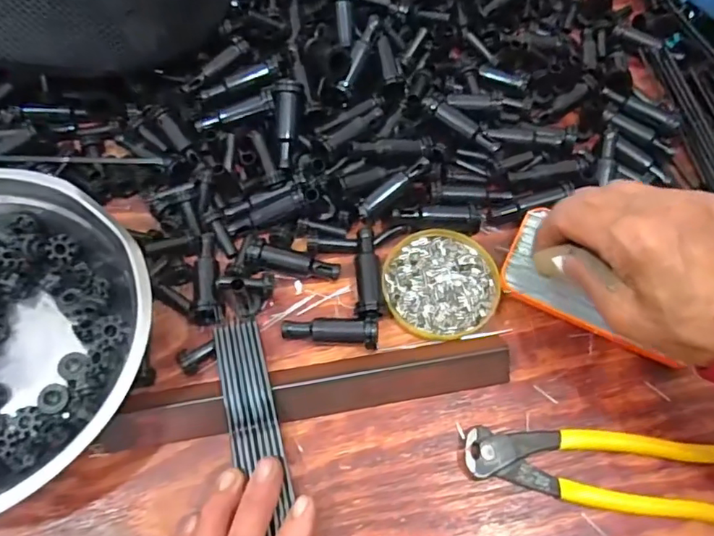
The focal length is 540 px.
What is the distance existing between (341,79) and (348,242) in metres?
0.132

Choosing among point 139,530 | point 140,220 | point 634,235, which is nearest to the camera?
point 634,235

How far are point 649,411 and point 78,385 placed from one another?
0.379m

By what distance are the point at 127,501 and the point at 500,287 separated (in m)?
0.284

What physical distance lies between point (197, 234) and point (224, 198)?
0.125 ft

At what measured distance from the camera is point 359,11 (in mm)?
467

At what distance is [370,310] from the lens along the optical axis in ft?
1.210

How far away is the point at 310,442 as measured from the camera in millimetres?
350

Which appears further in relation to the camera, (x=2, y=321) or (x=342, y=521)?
(x=2, y=321)

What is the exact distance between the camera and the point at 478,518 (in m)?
0.331

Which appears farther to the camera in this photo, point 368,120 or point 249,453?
point 368,120

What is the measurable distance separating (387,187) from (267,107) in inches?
4.68

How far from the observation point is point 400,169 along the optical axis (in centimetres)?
41.1

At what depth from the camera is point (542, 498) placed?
338 mm

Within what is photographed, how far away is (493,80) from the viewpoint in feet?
1.532

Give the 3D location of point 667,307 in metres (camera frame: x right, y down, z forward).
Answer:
(0.155, 0.020, 0.266)

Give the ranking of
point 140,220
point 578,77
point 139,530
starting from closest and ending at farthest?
point 139,530 < point 140,220 < point 578,77

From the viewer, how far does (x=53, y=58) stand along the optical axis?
1.328 ft

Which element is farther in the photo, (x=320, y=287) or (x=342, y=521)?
(x=320, y=287)

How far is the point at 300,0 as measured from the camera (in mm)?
484

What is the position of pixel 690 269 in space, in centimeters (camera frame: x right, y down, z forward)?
(16.4, 0.1, 26.2)

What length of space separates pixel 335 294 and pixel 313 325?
3.8cm

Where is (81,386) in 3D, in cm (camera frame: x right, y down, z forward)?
(-17.8, 7.7, 35.2)
